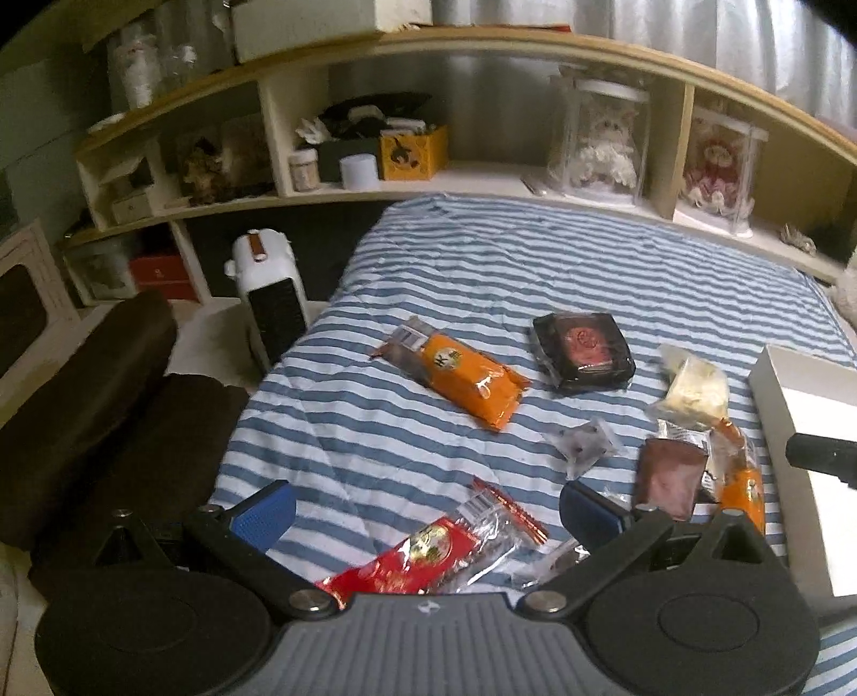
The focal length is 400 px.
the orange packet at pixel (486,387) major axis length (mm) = 119
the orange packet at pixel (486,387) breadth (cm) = 4.4
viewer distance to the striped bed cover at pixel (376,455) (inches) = 10.9
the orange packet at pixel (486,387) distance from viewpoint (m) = 0.299
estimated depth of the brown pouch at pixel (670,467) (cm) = 25.5
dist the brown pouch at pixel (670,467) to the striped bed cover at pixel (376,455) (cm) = 21.8
